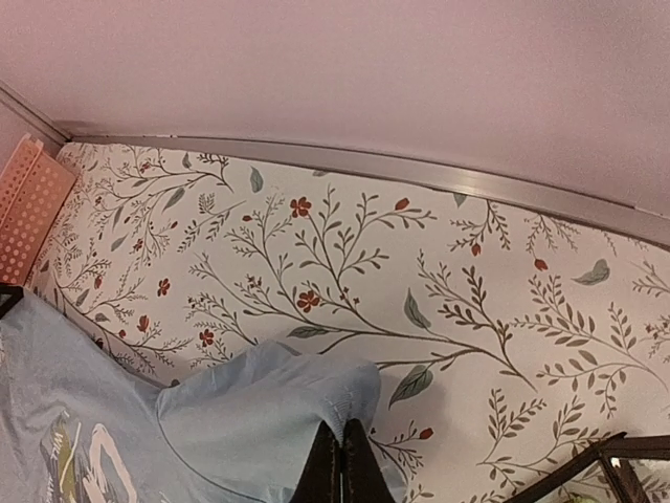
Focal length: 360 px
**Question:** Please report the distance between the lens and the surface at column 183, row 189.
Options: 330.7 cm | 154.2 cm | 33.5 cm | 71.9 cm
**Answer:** 33.5 cm

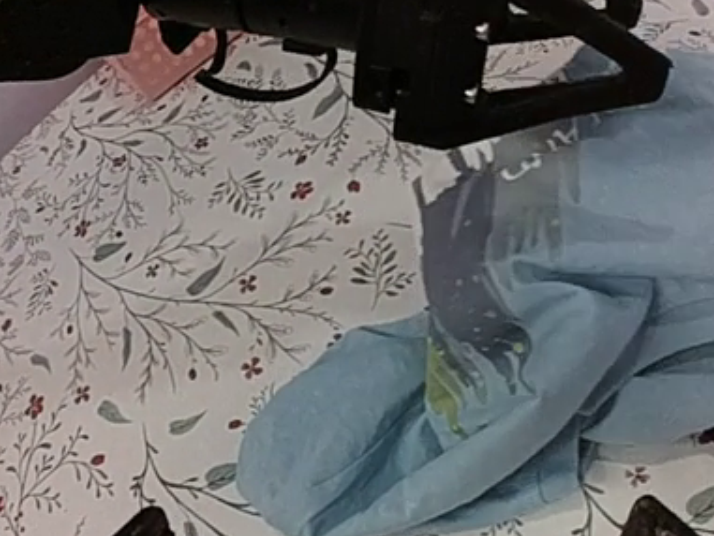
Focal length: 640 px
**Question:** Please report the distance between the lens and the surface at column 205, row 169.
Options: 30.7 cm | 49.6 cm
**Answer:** 49.6 cm

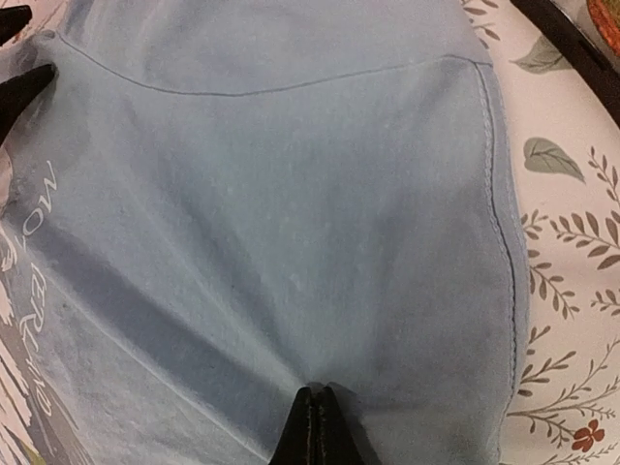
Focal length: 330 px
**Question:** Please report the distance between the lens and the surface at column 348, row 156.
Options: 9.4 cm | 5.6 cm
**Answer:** 9.4 cm

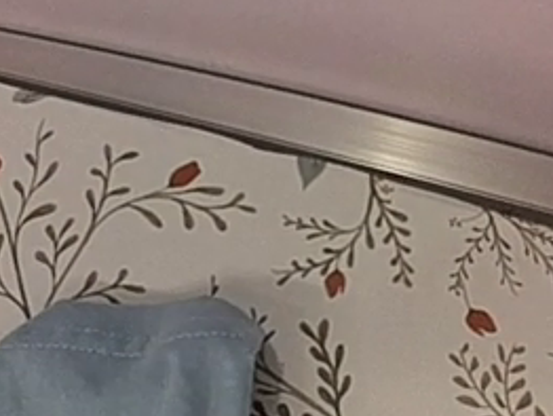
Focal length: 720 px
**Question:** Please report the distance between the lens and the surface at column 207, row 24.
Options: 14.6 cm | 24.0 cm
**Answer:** 24.0 cm

